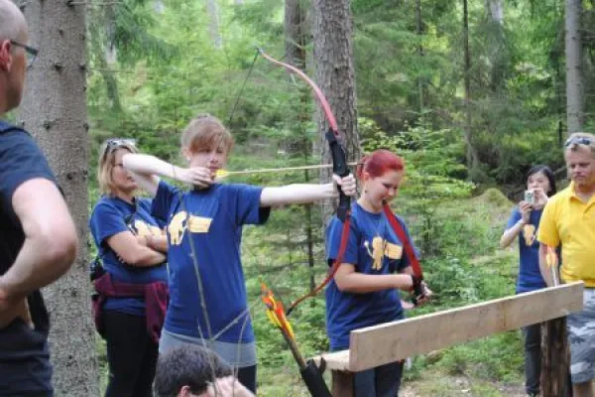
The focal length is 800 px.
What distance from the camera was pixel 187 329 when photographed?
3.50 m

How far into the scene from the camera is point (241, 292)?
3.46 metres

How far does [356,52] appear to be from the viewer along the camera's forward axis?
11.7 m

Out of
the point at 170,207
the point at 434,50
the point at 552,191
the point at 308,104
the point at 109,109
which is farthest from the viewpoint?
the point at 434,50

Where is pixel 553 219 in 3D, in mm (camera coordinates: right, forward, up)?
(1669, 5234, -139)

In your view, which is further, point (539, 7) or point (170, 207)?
point (539, 7)

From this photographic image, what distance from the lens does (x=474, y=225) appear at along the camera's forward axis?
33.0 feet

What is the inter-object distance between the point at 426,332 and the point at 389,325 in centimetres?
33

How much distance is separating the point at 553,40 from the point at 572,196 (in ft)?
37.1

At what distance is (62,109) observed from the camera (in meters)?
4.16

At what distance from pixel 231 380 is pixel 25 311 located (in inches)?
41.5

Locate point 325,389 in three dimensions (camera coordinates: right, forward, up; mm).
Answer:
(102, 2914, -692)

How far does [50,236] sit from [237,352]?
6.02 ft

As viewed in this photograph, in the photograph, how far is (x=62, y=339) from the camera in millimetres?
4242

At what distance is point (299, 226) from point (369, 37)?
4.82m

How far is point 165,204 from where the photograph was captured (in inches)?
147

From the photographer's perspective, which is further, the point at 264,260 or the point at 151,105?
the point at 151,105

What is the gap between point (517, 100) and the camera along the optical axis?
661 inches

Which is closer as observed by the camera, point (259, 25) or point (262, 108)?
point (262, 108)

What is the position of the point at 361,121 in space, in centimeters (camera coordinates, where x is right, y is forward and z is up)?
(75, 943, 90)

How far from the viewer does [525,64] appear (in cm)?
1880

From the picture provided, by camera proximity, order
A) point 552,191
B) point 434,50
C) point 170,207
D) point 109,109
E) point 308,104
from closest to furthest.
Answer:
1. point 170,207
2. point 552,191
3. point 308,104
4. point 109,109
5. point 434,50

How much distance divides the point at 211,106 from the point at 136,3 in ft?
11.7
